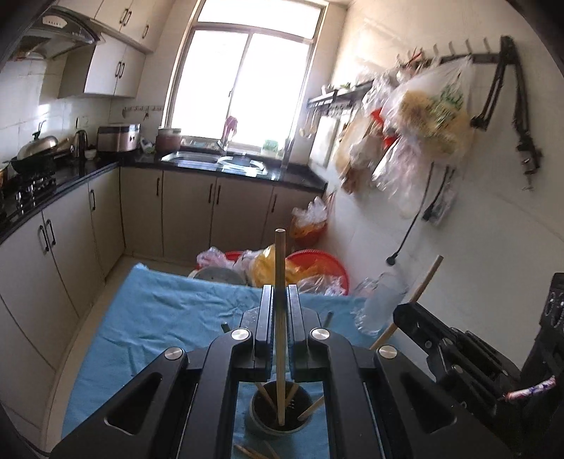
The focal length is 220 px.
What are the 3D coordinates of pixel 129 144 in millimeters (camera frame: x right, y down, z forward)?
(-1028, -618, 1116)

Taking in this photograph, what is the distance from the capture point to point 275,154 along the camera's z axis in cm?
179.8

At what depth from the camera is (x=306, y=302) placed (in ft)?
1.789

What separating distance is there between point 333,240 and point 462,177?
2.671ft

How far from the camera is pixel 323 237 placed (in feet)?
4.318

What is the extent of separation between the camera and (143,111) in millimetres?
1383

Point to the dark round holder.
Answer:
[279,420]

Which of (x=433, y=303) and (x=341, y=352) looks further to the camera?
(x=433, y=303)

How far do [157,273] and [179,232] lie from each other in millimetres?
1014

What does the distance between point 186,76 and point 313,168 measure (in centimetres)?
142.2

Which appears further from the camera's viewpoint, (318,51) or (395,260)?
(318,51)

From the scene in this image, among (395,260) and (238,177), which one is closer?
(395,260)

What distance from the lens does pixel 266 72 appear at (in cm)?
148.8

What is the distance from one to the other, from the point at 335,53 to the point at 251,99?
2.855 feet

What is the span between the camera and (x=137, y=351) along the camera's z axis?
0.292 m

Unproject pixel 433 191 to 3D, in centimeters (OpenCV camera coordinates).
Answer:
(46.5, -13.1, 52.9)

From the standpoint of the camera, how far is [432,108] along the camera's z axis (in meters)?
0.344

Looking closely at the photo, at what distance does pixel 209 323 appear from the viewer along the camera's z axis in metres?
0.412
